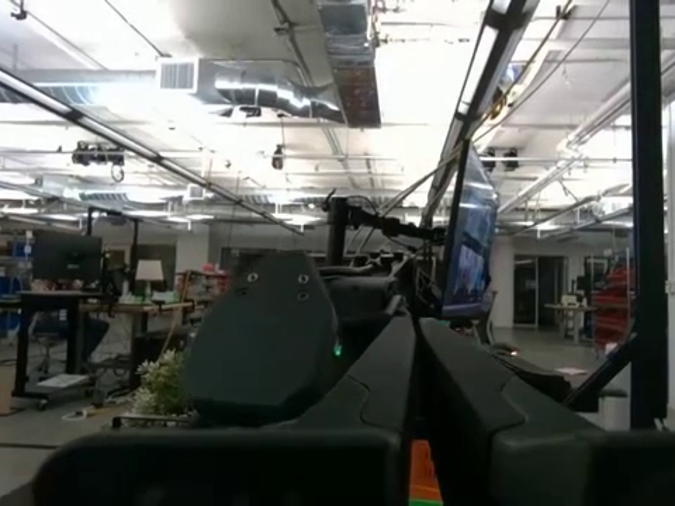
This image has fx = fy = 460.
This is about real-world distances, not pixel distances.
[INFO] the point at (x=530, y=144) to the point at (x=51, y=401) dist: 15.4 feet
[INFO] lens-to-point at (x=66, y=316) distance: 13.7 feet
[INFO] depth of the point at (x=161, y=231): 17.8 feet
[INFO] point-to-point distance the point at (x=161, y=231)–the point at (x=615, y=190): 16.3 feet
[INFO] the point at (x=615, y=190) distance to camera: 14.5 feet
[INFO] closer to viewer the point at (x=530, y=144) vs the point at (x=127, y=187): the point at (x=530, y=144)
[INFO] distance camera to the point at (x=294, y=93): 11.5 feet
